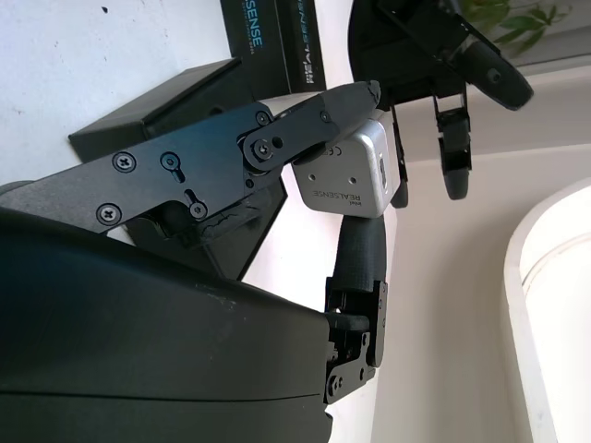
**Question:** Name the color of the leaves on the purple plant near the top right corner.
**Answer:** The plant isn't purple; its leaves are green.

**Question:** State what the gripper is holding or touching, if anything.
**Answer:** The gripper's black fingers are holding a small silver RealSense camera.

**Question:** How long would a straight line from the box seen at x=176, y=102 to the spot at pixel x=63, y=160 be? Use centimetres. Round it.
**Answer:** 5

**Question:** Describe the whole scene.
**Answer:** A black mechanical hand with jointed fingers and visible screws reaches in from the left, with a small silver device between its fingers. Black boxes sit on a white surface behind it, and another set of black robotic fingers is at the upper right. A pale wall, a rounded white object and some green leaves are also in view.

